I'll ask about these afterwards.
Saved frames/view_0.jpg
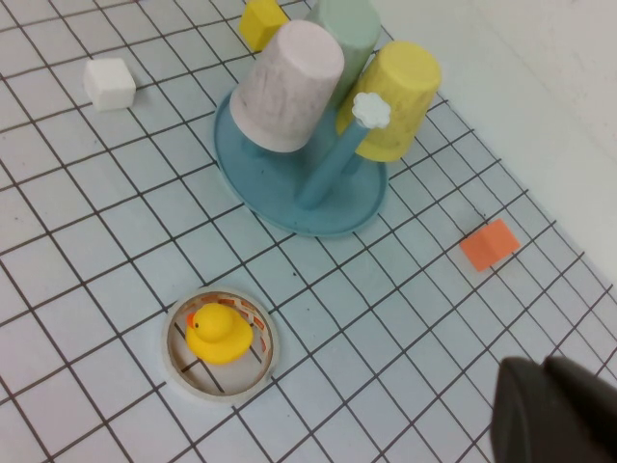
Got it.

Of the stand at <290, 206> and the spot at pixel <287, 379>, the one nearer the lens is the spot at pixel <287, 379>.
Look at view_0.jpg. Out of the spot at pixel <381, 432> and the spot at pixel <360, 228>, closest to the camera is the spot at pixel <381, 432>.
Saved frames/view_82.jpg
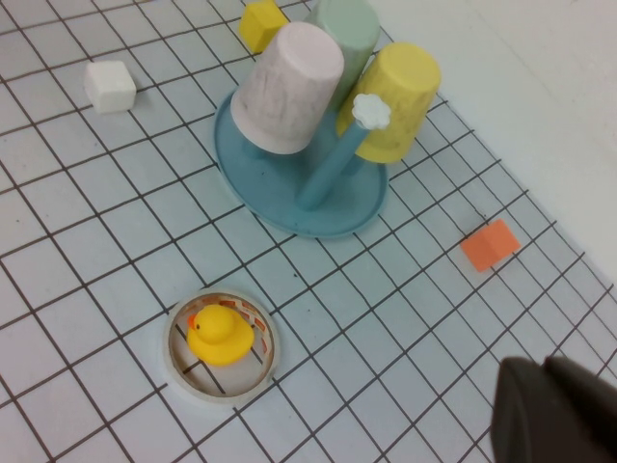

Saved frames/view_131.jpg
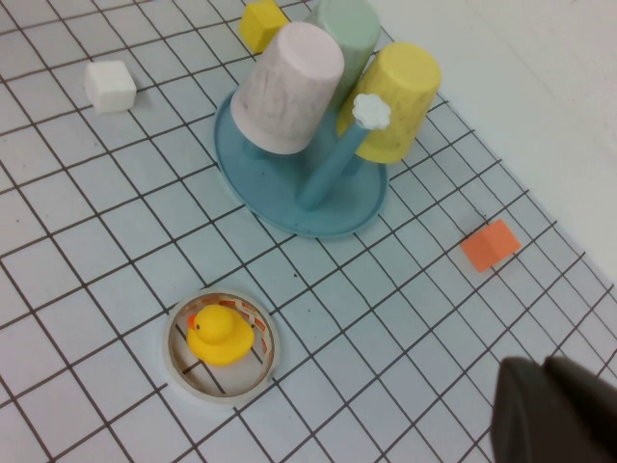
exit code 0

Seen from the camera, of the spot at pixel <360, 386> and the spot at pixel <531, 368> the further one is the spot at pixel <360, 386>.
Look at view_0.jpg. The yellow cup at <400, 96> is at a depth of 48.3 centimetres.
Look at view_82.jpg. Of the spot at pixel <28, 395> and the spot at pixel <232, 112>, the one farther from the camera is the spot at pixel <232, 112>.
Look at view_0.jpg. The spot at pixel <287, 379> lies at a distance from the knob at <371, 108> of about 22.6 centimetres.
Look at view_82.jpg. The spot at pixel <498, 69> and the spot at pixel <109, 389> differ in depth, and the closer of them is the spot at pixel <109, 389>.
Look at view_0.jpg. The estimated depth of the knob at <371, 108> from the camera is 45.0 centimetres.
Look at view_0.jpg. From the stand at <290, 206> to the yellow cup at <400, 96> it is 14.3 centimetres.
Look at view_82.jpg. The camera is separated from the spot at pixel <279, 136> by 50.7 centimetres.
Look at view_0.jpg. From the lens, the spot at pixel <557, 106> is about 64.2 centimetres away.
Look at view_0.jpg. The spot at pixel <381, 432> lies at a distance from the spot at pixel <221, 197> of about 24.6 centimetres.
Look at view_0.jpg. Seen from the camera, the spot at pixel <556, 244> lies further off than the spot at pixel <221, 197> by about 15.6 centimetres.
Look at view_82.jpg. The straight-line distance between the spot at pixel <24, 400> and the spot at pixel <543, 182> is 58.6 centimetres.
